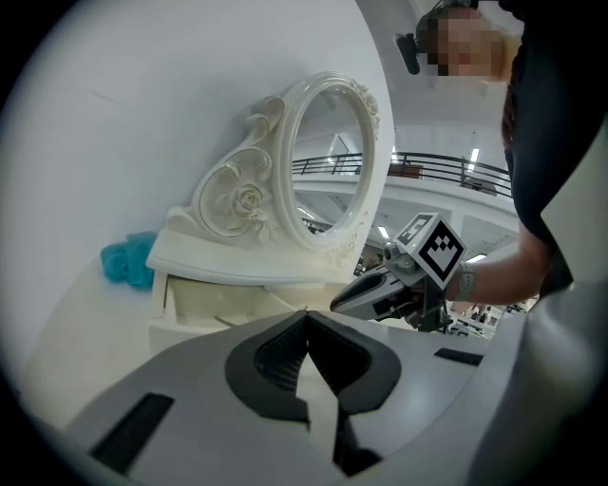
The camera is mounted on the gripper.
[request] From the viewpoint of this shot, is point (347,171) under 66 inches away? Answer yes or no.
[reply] No
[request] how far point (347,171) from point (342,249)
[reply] Around 148.5 inches
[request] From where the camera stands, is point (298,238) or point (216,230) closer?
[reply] Point (216,230)
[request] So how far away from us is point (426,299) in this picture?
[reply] Around 5.2 inches
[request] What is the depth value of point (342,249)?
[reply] Around 24.2 inches
